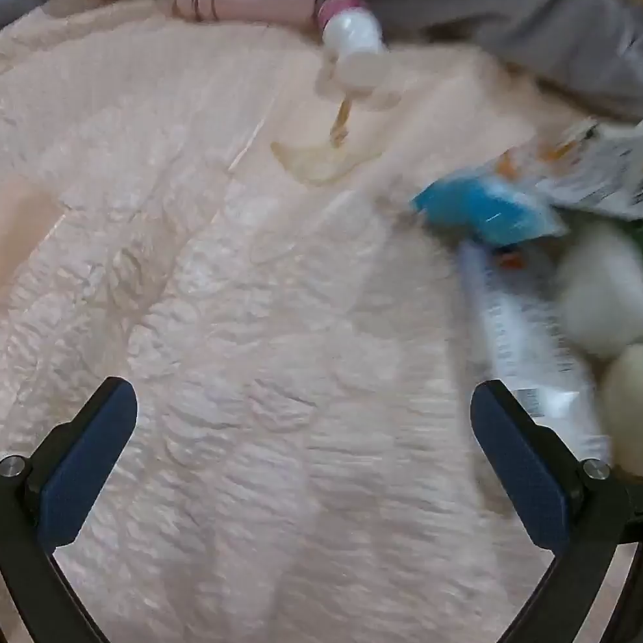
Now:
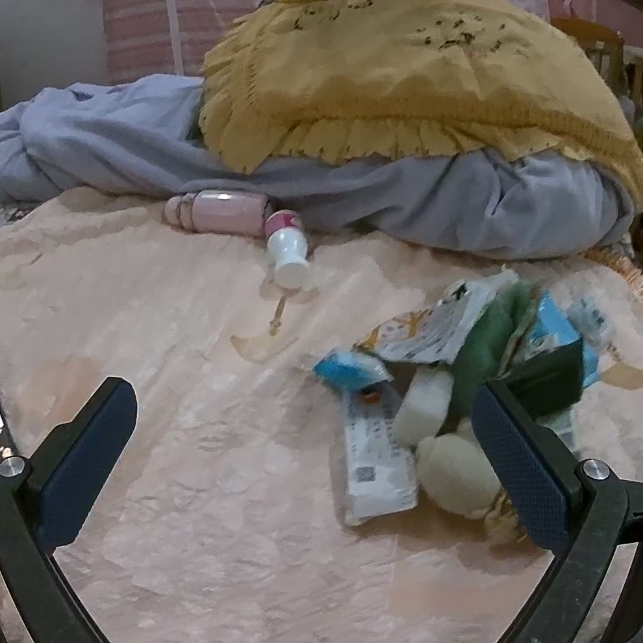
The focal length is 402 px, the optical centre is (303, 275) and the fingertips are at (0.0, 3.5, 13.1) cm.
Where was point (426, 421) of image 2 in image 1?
[635, 315]
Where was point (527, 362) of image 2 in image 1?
out of view
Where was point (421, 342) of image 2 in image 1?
[591, 185]
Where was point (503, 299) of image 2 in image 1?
out of view
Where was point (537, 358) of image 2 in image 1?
out of view
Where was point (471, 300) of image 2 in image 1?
out of view
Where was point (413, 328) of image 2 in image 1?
[556, 165]
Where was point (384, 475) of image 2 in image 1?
[556, 406]
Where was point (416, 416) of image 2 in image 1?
[623, 303]
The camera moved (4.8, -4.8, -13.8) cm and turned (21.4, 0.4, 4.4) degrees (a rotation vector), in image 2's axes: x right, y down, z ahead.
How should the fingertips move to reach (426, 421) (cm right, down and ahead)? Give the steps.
In image 1: (635, 315)
Lens distortion: too large to triangulate
Depth ≈ 24.5 cm
Right of the camera ≈ 8.2 cm
Down from the camera ≈ 9.7 cm
Offset = (right, down, depth) - fingertips = (8.2, 9.7, 24.5) - (0.0, 3.5, 13.1) = (8.2, 6.2, 11.4) cm
Between the fingers? no
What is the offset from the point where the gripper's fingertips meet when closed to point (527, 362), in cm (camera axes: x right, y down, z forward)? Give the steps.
In image 1: out of view, so can't triangulate
Depth ≈ 24.0 cm
Right of the camera ≈ 15.4 cm
Down from the camera ≈ 6.0 cm
Offset = (right, down, depth) - fingertips = (15.4, 6.0, 24.0) - (0.0, 3.5, 13.1) = (15.4, 2.5, 10.9) cm
Between the fingers? no
